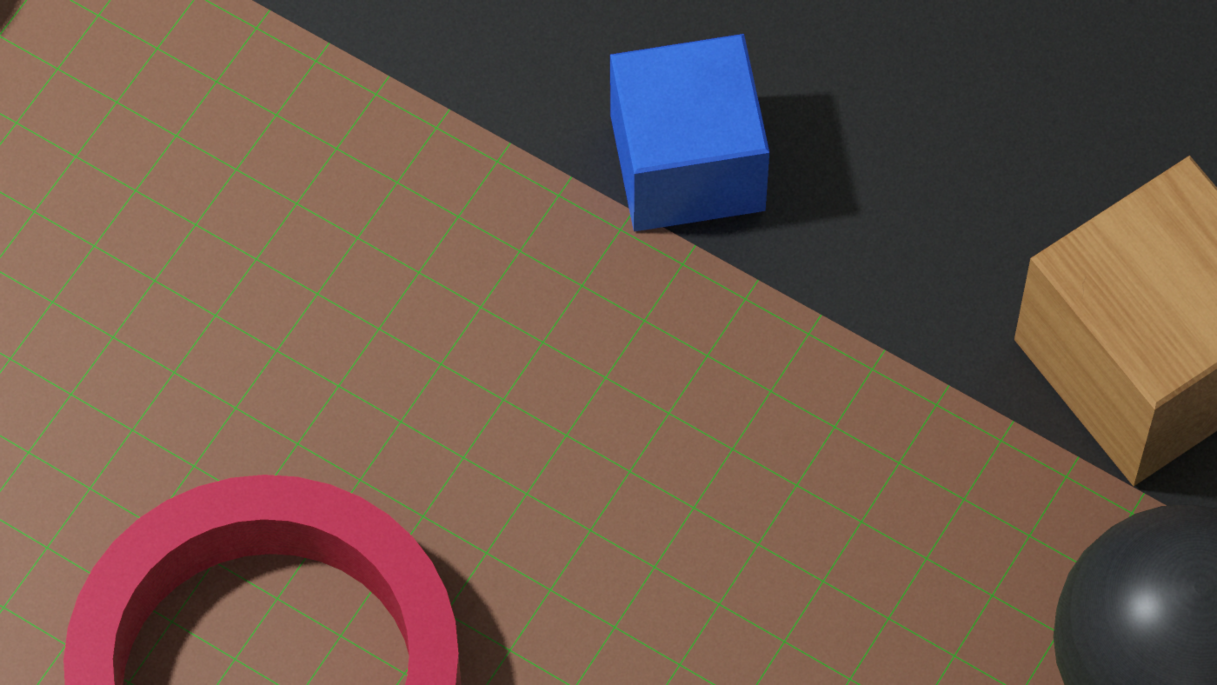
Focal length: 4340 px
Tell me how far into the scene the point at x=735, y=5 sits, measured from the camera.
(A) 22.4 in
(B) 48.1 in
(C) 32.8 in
B
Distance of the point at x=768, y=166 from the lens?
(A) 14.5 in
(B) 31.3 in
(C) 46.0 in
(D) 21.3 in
C
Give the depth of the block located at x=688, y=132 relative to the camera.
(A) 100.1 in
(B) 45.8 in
B
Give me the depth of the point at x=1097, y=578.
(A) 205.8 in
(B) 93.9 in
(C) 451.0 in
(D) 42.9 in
D
